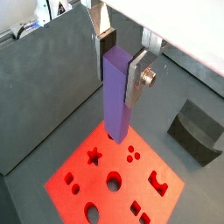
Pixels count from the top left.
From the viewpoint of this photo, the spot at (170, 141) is 41.4 centimetres away.
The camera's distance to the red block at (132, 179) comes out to 31.6 centimetres.
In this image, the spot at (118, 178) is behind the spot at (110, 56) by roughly 19.9 centimetres.
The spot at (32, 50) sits 36.9 centimetres from the camera.
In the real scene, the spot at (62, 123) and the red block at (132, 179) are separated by 25.3 centimetres, point to point.
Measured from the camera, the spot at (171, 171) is 32.5 centimetres away.
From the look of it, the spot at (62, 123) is 43.6 centimetres from the camera.
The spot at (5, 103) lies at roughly 34.9 centimetres from the camera.
